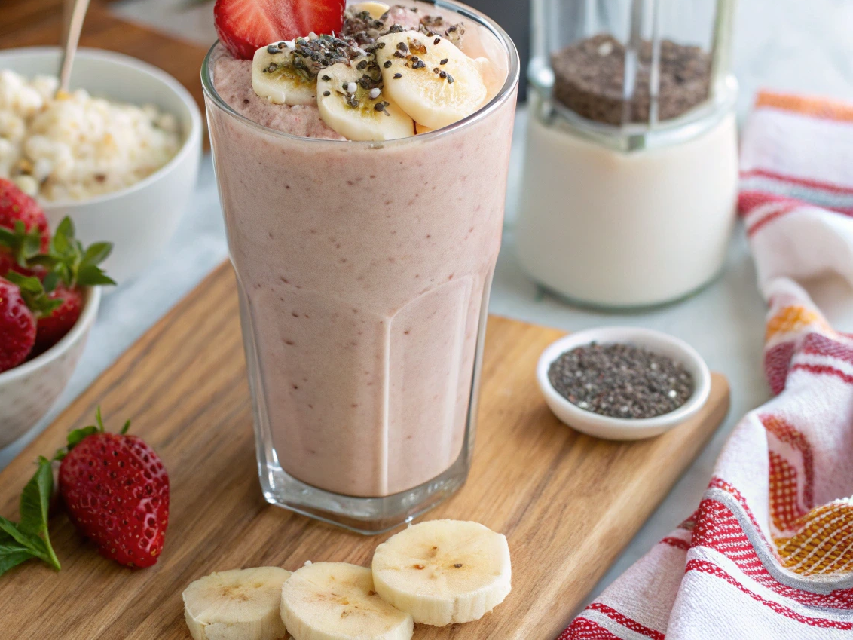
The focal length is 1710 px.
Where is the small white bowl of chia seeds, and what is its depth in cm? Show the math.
Location: (622, 382)
Edges: (536, 378), (707, 384)
Size in the image = √((707 - 536)² + (384 - 378)²) = 171 px
True size ≈ 5.7 cm
Distance from the camera = focal length · true size / size in the image = 1710 · 5.7 / 171 = 57.0 cm
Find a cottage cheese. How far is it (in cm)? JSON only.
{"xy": [50, 139], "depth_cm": 63.7}
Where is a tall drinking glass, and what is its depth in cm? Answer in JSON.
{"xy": [368, 292], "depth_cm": 49.0}
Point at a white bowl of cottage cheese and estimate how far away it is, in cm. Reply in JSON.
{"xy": [60, 140], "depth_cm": 63.7}
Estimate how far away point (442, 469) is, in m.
0.550
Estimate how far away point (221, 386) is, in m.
0.596
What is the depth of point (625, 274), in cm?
62.7
